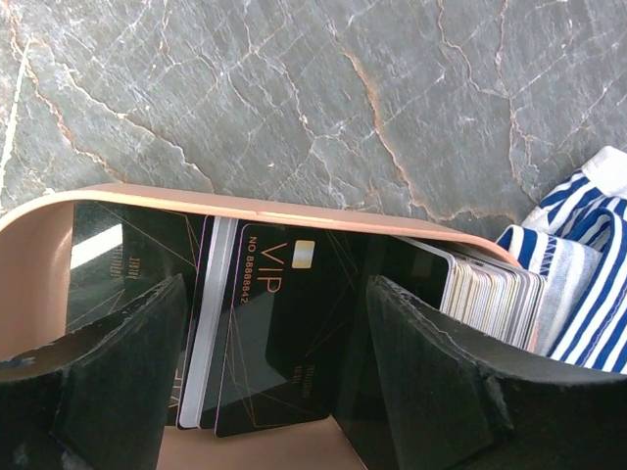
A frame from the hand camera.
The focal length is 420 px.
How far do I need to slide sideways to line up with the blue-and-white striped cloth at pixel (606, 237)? Right: 13 cm.
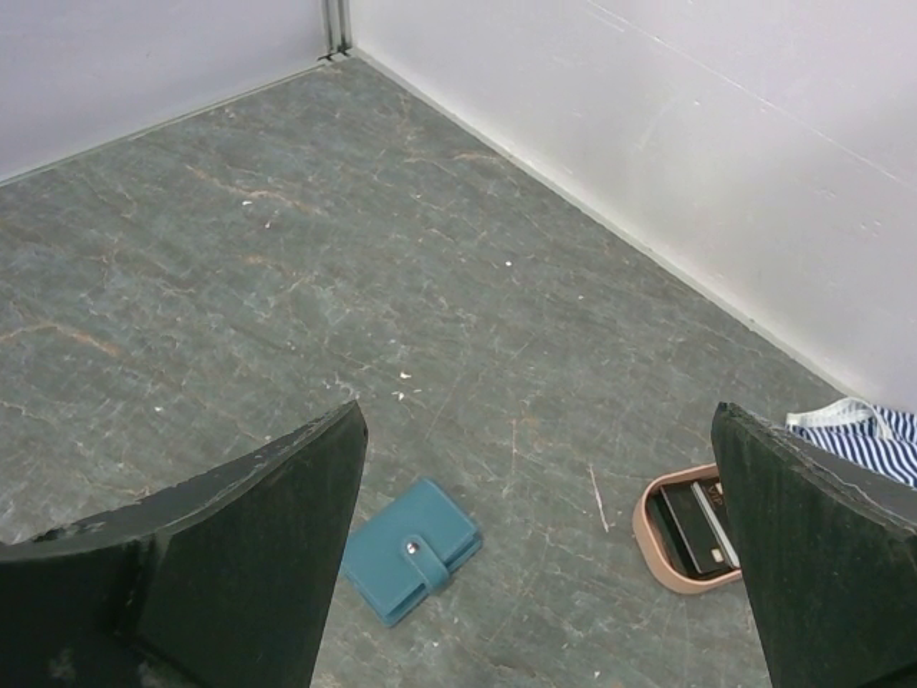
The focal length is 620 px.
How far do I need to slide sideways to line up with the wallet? Left: 11 cm.
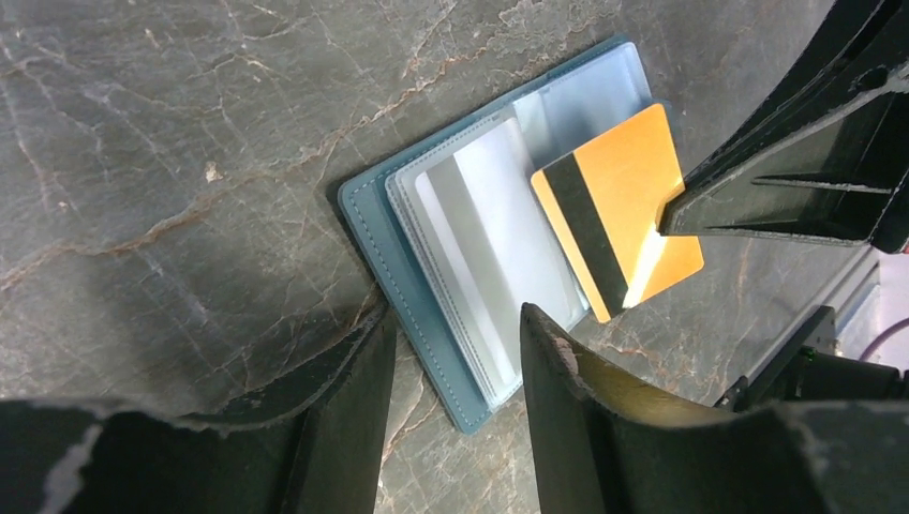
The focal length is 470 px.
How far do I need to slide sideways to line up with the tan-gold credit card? Right: 6 cm.
